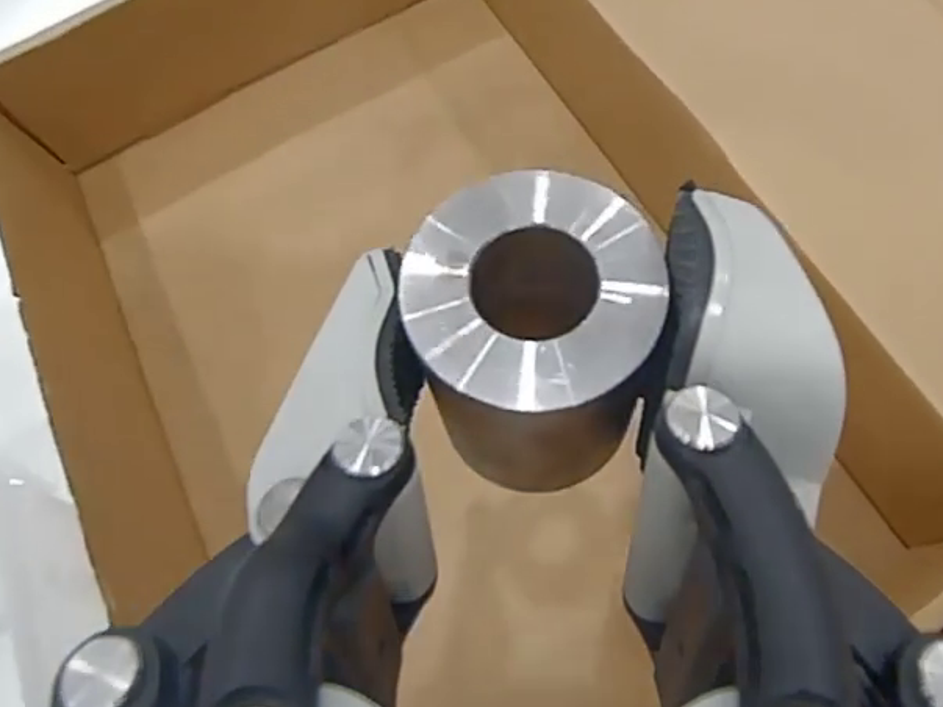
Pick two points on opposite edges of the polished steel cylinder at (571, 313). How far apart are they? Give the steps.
Physical size ≈ 3.7 cm
Edges: (426, 376), (664, 274)
Size in pixels = √((664 - 426)² + (376 - 274)²) = 259 px
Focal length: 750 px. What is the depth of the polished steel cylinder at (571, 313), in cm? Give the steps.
Distance from the camera = focal length · physical size / size in pixels = 750 · 3.7 / 259 = 10.7 cm
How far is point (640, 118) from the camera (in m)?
0.272
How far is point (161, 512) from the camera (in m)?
0.242
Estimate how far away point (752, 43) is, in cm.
27.4
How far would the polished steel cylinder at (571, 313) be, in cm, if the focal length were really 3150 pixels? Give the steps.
Distance from the camera = focal length · physical size / size in pixels = 3150 · 3.7 / 259 = 45.0 cm
